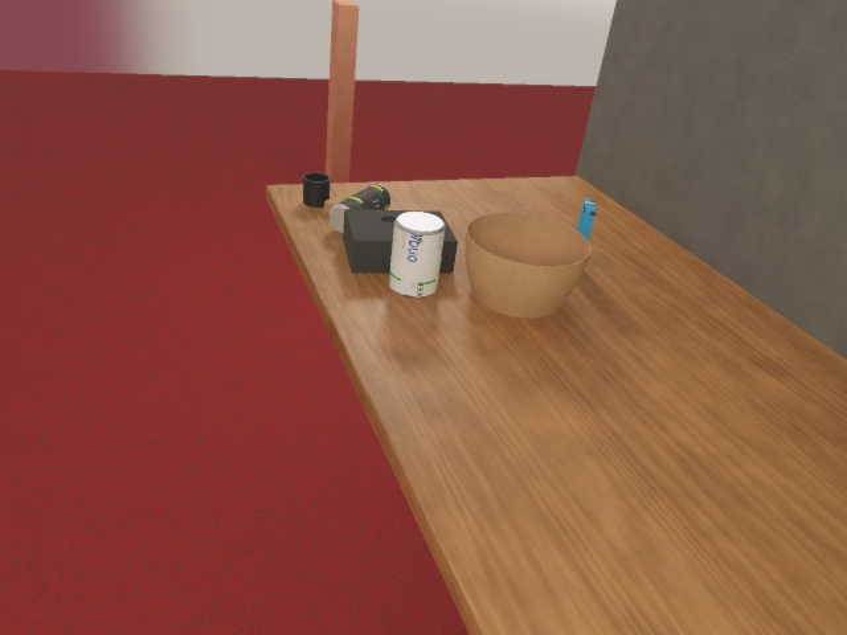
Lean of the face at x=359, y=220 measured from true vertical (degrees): 90
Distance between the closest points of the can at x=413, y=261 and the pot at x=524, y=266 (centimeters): 3.3
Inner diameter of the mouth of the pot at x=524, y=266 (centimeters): 18.2
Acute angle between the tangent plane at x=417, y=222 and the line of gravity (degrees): 89
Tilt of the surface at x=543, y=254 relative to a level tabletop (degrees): 74
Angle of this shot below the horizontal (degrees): 31
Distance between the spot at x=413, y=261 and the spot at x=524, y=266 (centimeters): 16.0
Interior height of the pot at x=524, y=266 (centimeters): 9.2
